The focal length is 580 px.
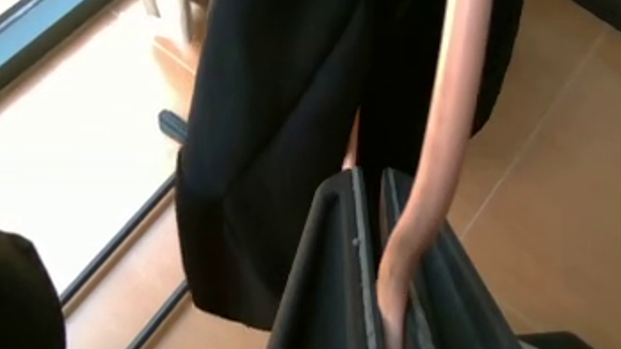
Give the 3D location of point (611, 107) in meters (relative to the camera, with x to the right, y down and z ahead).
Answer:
(0.711, -0.157, 1.353)

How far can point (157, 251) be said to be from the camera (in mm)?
1126

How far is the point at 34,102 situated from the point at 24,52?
112 millimetres

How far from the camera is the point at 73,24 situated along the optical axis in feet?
4.415

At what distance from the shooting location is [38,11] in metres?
1.314

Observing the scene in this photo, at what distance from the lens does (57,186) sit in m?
1.177

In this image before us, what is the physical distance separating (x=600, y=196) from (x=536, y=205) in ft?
0.496

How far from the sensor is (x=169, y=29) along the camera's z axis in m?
1.352

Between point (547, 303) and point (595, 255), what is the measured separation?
0.159m

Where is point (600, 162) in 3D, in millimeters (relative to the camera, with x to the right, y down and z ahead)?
(655, -26, 1286)

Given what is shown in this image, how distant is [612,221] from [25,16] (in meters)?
1.353

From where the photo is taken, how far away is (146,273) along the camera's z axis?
3.632 feet

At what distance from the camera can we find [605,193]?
1.253m

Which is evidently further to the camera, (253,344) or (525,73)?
(525,73)

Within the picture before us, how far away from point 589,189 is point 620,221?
0.305ft

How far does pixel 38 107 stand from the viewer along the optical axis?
1258 mm

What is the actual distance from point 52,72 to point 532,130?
1.082 m

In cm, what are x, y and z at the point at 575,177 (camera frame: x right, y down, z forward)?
(59.0, 0.6, 126.8)

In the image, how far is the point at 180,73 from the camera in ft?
4.308
